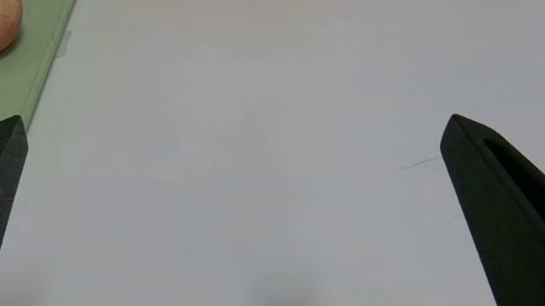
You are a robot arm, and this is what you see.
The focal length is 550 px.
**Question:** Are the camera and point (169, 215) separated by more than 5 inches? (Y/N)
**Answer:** Y.

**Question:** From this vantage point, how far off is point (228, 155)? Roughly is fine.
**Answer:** 11 inches.

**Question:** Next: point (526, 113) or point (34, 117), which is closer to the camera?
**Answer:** Point (34, 117).

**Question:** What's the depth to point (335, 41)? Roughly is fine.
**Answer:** 14 inches.

